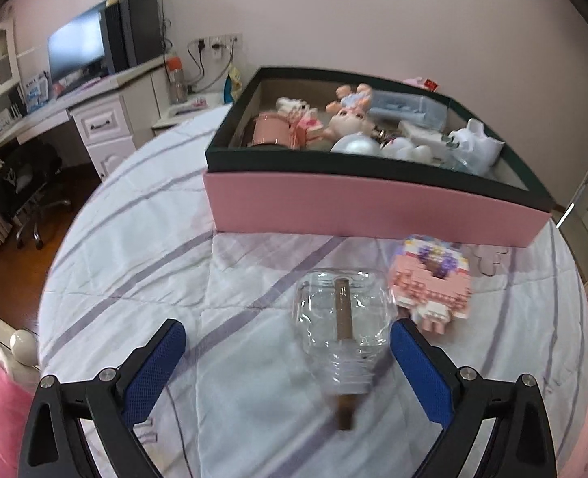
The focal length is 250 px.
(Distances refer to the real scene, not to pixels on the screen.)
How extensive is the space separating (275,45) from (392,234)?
128.2 centimetres

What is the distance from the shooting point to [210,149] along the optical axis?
0.119 meters

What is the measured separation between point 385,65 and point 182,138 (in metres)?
1.294

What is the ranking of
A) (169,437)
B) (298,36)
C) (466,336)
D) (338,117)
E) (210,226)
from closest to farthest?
(169,437)
(466,336)
(210,226)
(338,117)
(298,36)

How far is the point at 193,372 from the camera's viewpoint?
0.098m

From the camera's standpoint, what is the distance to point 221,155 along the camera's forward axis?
12.0 cm

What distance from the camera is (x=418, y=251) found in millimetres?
128

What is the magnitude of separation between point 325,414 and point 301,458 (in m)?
0.023

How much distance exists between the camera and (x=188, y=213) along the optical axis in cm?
16.5

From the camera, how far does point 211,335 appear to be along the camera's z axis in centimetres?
11.1

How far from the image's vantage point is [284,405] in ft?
0.301

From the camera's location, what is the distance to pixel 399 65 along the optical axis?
1.025 m

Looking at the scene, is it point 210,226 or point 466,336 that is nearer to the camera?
point 466,336

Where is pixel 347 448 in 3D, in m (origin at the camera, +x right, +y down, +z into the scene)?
(0.024, 0.090, 0.078)

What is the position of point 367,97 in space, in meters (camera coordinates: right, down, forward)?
(0.072, -0.136, 0.206)

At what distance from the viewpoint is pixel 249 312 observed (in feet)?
0.399

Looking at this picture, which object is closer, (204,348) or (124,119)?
(204,348)

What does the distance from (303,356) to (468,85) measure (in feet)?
5.631

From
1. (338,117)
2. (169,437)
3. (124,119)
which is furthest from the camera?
(124,119)

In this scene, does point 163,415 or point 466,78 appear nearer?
point 163,415

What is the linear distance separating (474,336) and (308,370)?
103 millimetres

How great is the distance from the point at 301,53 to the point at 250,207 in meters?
1.273

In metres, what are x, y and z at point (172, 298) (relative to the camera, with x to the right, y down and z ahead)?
(-0.066, 0.032, 0.122)
